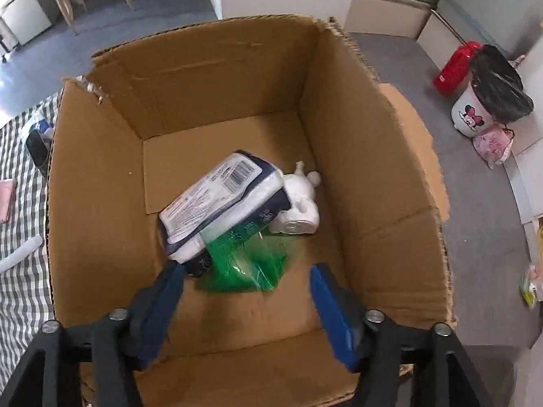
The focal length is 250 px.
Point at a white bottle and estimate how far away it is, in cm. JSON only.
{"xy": [302, 208], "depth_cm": 22.9}
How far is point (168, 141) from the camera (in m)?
0.298
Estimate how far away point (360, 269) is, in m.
0.221
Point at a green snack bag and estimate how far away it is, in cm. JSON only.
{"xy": [243, 261], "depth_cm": 20.8}
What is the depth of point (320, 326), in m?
0.235
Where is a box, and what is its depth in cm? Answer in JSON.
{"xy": [207, 63], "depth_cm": 21.2}
